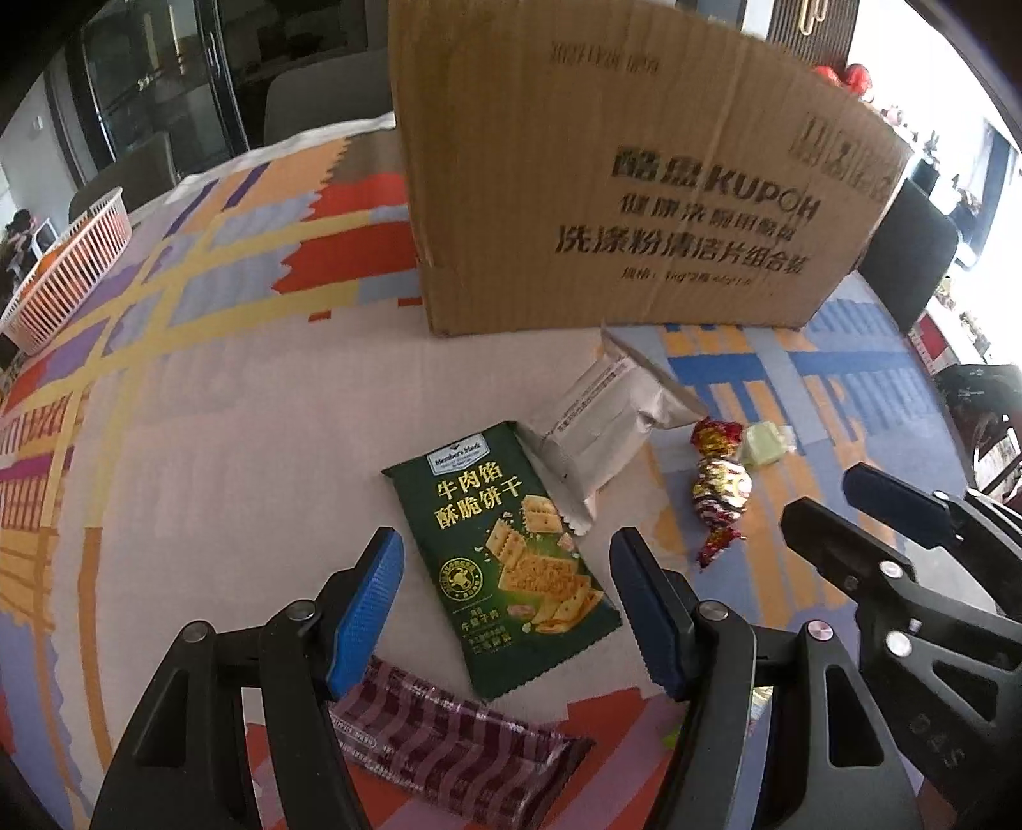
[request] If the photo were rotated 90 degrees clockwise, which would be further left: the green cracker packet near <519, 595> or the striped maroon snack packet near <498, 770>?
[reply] The striped maroon snack packet.
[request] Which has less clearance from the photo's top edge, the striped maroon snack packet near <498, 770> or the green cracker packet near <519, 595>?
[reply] The green cracker packet.
